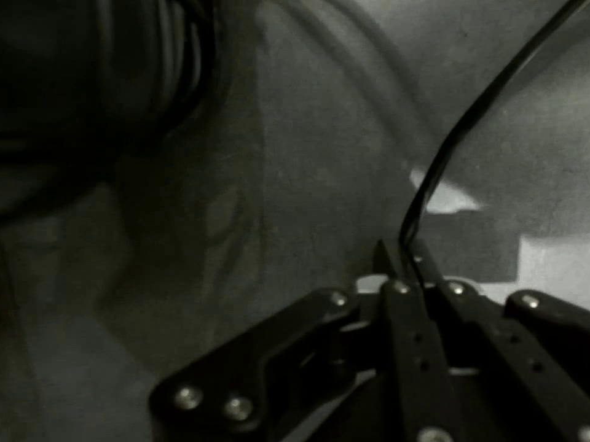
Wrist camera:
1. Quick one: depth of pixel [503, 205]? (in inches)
Close to 6.8 in.
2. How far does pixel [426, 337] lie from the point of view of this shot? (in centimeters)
The camera is 9.5 cm from pixel [426, 337].
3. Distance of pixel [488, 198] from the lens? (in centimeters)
The depth is 17.4 cm.
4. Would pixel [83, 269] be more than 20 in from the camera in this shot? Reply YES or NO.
NO.
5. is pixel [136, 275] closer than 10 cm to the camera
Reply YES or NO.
NO.
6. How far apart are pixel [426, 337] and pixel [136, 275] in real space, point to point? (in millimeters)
I get 144 mm.
